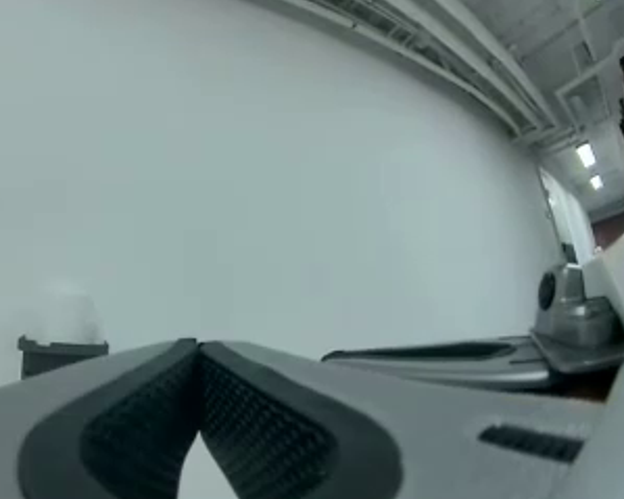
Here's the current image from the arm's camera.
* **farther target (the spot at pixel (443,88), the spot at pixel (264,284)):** The spot at pixel (443,88).
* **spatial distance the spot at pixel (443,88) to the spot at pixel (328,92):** 50 in.
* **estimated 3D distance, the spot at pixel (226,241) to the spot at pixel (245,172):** 9 in.
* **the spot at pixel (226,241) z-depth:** 32 in.
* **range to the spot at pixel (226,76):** 36 in.
